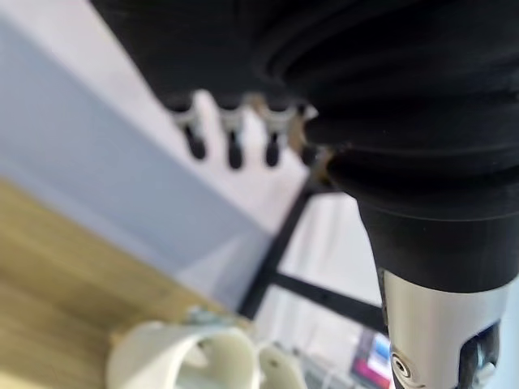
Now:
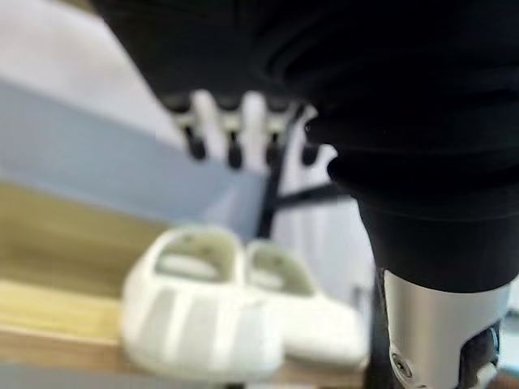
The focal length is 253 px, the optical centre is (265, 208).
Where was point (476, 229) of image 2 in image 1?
on the gripper
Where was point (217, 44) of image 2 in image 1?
on the gripper
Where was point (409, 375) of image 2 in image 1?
on the gripper
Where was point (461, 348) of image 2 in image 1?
on the gripper
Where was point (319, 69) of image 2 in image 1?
on the gripper
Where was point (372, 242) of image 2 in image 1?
on the gripper
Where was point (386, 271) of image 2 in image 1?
on the gripper
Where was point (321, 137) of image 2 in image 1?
on the gripper
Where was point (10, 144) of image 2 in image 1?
[17, 129]
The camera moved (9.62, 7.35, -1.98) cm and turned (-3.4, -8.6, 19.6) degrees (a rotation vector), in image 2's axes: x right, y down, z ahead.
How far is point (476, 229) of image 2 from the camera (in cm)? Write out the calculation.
Same point in image 1: it moves with the camera, so can't triangulate
Depth by eye ~ 7.1 cm
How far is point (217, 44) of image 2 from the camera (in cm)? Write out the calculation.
Same point in image 1: it moves with the camera, so can't triangulate
Depth by eye ~ 7.3 cm
